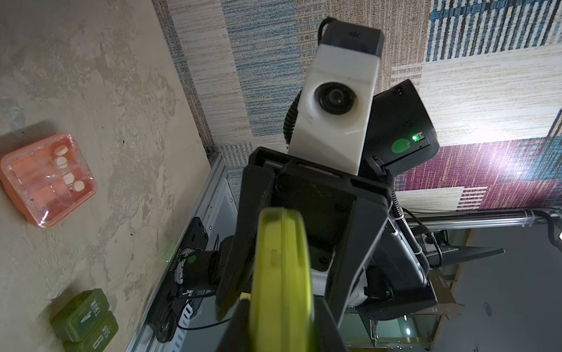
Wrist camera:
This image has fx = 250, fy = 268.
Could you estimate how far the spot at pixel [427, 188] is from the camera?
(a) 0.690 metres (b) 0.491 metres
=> a
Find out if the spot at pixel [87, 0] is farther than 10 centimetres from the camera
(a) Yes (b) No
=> a
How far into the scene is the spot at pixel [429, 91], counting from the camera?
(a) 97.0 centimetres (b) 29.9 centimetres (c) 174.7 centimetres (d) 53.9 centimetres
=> d
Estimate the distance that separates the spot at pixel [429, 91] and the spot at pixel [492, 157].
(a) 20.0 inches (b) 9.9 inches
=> b
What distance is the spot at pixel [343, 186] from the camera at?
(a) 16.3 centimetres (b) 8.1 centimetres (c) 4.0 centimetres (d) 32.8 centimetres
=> a
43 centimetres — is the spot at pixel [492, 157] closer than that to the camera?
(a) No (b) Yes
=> a
